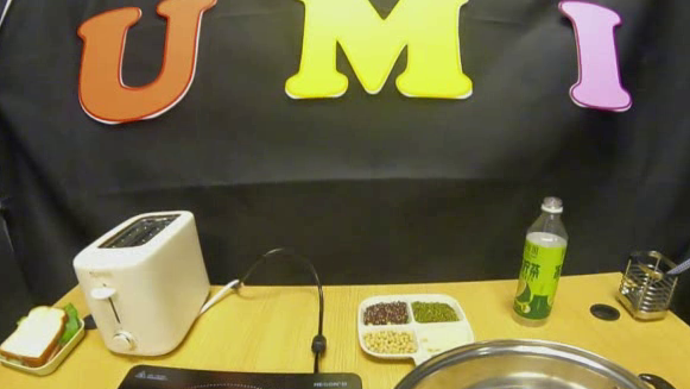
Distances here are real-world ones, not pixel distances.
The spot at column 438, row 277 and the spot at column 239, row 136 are 0.488 metres apart.
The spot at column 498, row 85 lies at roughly 0.643 metres from the camera.
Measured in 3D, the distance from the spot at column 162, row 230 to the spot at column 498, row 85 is 0.625 metres.
